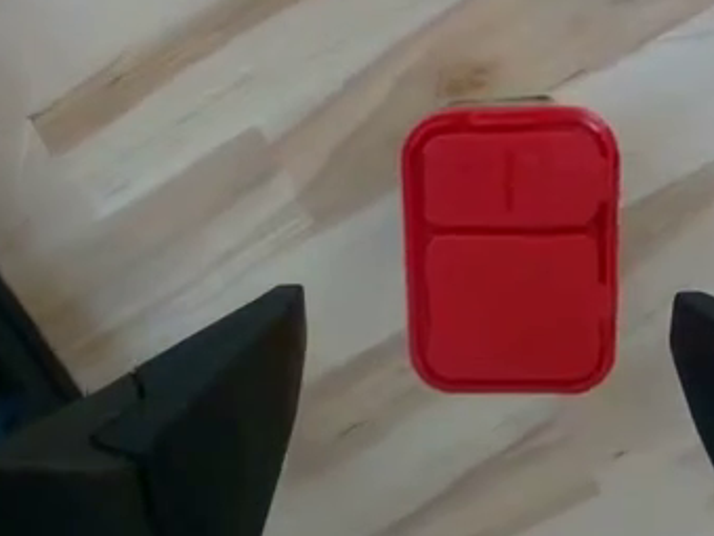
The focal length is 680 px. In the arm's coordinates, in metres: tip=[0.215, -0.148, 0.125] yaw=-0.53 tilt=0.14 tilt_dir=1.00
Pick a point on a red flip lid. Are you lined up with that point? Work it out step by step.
Red flip lid: pixel (509, 162)
Spot straight below the gripper: (473, 242)
Gap right in the image ≈ 0.008 m
Gap up in the image ≈ 0.018 m
Image right, in the arm's axes = (cos(yaw), sin(yaw)) = (cos(-0.53), sin(-0.53)) = (0.863, -0.506)
Image up, in the arm's axes = (-sin(yaw), cos(yaw)) = (0.506, 0.863)
Move = gap right · image right + gap up · image up = 0.008 · (0.863, -0.506) + 0.018 · (0.506, 0.863) = (0.016, 0.011) m
Target = tip + move = (0.215, -0.148) + (0.016, 0.011) = (0.231, -0.137) m
Length of the move = √(0.016² + 0.011²) = 0.019 m
Lined up (within 0.02 m)? 0.019 < 0.02, so yes
